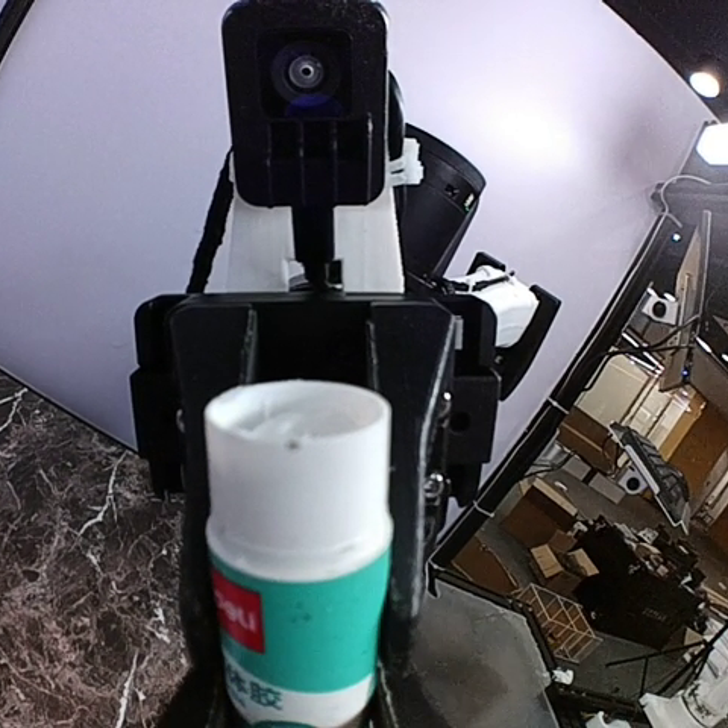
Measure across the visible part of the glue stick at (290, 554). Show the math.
True size ≈ 2.1 cm
Opposite edges: (211, 555), (389, 553)
Size in pixels = √((389 − 211)² + (555 − 553)²) = 178 px
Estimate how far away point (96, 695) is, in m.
0.074
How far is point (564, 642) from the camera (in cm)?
232.4
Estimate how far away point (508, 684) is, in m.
0.072
